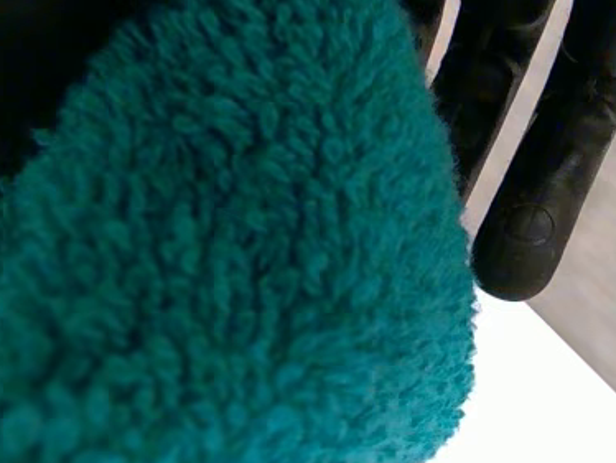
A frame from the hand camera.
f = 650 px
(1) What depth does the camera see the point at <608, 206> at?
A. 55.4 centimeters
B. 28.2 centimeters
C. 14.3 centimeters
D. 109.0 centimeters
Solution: A
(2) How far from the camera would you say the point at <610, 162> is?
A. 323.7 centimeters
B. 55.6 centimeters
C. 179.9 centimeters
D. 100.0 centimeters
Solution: B
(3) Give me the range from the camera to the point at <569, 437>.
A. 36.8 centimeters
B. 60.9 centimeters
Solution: A
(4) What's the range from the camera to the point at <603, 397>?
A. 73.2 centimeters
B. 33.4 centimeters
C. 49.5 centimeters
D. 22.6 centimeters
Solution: C
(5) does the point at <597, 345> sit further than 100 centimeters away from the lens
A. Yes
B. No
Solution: B
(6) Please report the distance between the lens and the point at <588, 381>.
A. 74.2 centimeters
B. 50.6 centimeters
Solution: B
